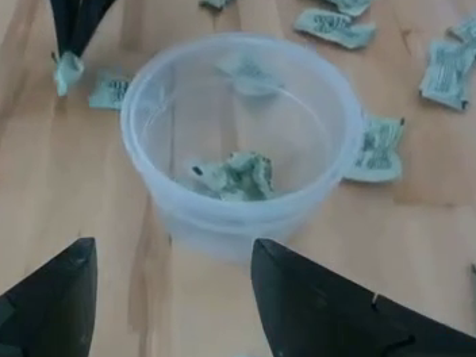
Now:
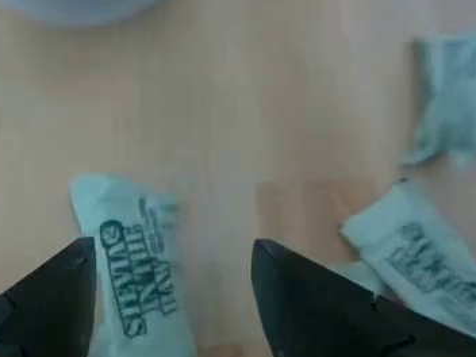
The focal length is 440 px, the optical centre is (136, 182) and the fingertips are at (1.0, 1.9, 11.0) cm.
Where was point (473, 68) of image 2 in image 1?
out of view
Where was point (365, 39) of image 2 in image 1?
[431, 265]
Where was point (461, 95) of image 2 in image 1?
out of view
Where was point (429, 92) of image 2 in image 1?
out of view
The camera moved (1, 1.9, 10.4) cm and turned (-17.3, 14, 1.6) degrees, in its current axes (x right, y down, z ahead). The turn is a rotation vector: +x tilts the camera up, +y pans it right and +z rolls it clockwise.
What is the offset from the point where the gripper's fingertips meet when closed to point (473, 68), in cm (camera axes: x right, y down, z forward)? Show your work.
In image 1: out of view, so can't triangulate
Depth by eye ≈ 15.2 cm
Right of the camera ≈ 11.8 cm
Down from the camera ≈ -4.0 cm
Offset = (right, down, depth) - fingertips = (11.8, -4.0, 15.2) - (1.0, 1.9, 11.0) = (10.8, -5.9, 4.2) cm
Would closing now pinch that exact spot? no
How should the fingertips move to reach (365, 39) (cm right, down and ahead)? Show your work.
In image 1: (431, 265)
Lens distortion: small
Without the rotation = (431, 265) rotated by (17.3, -14, -1.6) degrees = (293, 123)
Parallax in y = 123 - 39 = 84 px
Pixels from centre = 123 - 182 = -59 px
Depth = (focal length * move down - pixels from centre * move ahead) / parallax = (440 * 1.9 - (-59) * 10.4) / 84 = (836 - (-613.6)) / 84 = 1449.6 / 84 = 17.3 cm
Right of the camera = (x - centre x) * depth / focal length = (365 - 136) * 17.3 / 440 = 9.0 cm
Down from the camera = (y - centre y) * depth / focal length = (39 - 182) * 17.3 / 440 = -5.6 cm
Offset = (right, down, depth) - fingertips = (9.0, -5.6, 17.3) - (1.0, 1.9, 11.0) = (8.0, -7.5, 6.3) cm
Would closing now pinch that exact spot? no
